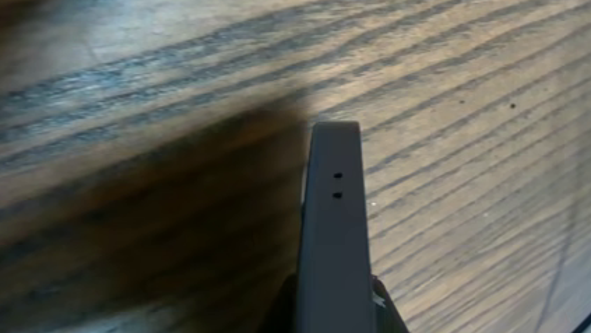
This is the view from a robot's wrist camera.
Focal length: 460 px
Prompt: Can you tell how far the spot at (319,70) is from the camera, in cm? Tell me briefly.
Response: About 8.7 centimeters from the camera.

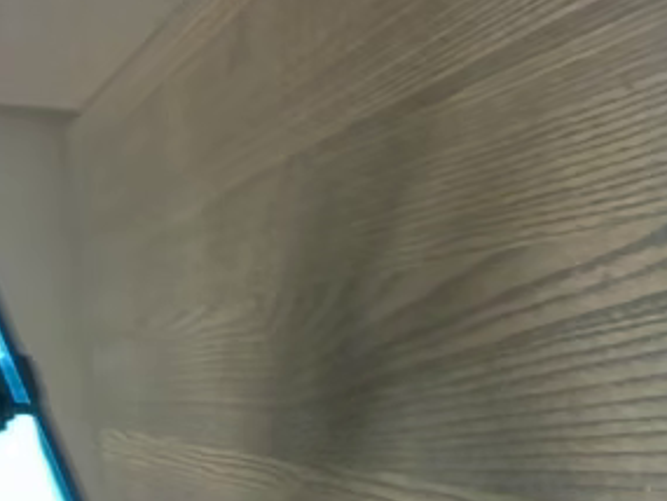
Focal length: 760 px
Prompt: Can you tell how far the spot at (595,483) is from the camera, in cm? Tell me briefly.
Response: About 31.4 centimeters from the camera.

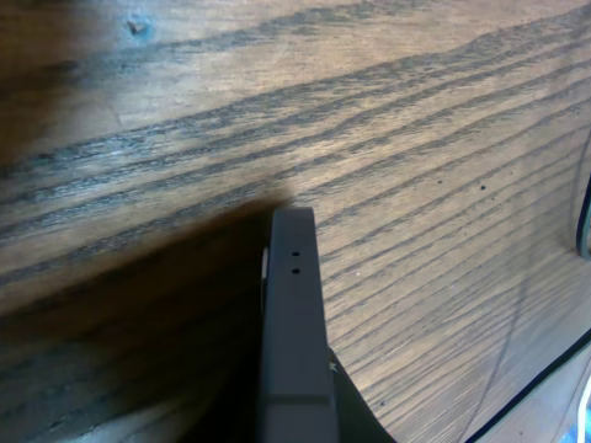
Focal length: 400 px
Prompt: Can you tell how far the spot at (548,267) is from the camera, in cm? Tell me briefly.
Response: About 20.9 centimeters from the camera.

